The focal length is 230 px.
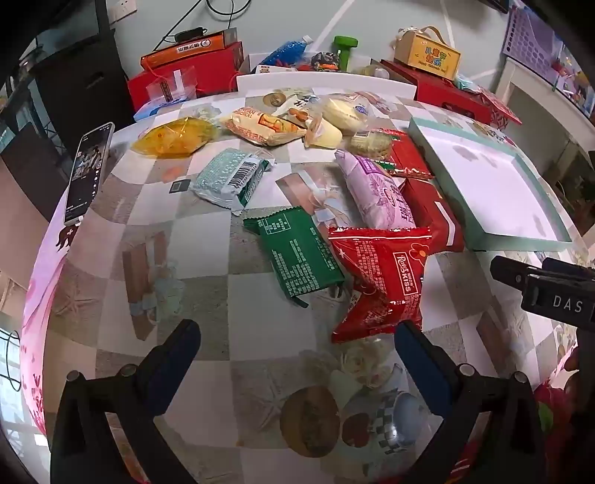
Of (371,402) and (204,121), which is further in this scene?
(204,121)

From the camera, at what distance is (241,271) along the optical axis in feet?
0.59

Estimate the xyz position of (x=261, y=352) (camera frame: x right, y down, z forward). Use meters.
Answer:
(-0.024, 0.067, 0.149)

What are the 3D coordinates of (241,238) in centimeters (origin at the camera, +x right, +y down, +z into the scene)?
(-4.8, -1.6, 19.5)

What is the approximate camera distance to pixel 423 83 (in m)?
0.40

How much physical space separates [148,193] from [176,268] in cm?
11.8

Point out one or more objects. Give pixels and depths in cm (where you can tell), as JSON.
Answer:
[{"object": "yellow transparent pouch", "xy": [175, 138]}, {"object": "shallow teal-rimmed cardboard tray", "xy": [521, 244]}, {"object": "flat dark-green packet", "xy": [298, 255], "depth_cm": 15.9}, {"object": "crinkled red foil packet", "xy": [379, 283], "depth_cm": 12.5}, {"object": "long pink swiss-roll wrapper", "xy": [376, 190], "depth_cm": 17.3}, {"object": "barcode", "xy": [236, 179], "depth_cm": 19.4}]

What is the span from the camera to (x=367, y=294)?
0.472ft

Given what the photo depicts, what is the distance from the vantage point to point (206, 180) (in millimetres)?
196

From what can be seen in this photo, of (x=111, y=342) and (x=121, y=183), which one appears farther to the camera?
(x=121, y=183)

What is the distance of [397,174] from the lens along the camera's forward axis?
24.0 centimetres

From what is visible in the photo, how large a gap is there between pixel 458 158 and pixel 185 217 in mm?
397

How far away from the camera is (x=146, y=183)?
0.766 feet

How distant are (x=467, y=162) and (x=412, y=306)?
1.035 ft

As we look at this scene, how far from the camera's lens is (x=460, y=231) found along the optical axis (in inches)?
6.96

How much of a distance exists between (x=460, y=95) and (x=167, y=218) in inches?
31.12

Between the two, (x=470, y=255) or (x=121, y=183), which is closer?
(x=470, y=255)

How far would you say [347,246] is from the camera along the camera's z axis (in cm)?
13.8
